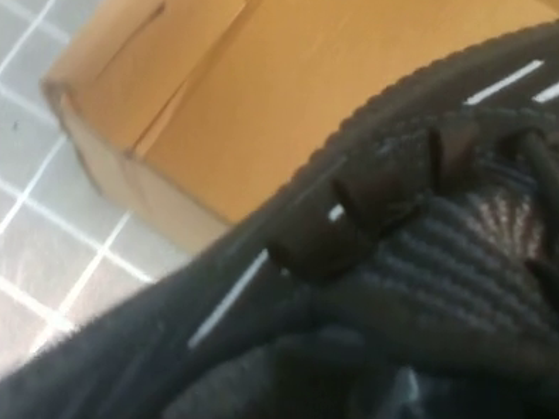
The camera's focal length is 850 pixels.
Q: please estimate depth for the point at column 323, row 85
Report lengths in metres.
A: 0.409 metres
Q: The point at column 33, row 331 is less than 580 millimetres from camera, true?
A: yes
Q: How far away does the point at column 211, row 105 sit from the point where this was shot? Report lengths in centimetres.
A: 40.8 centimetres
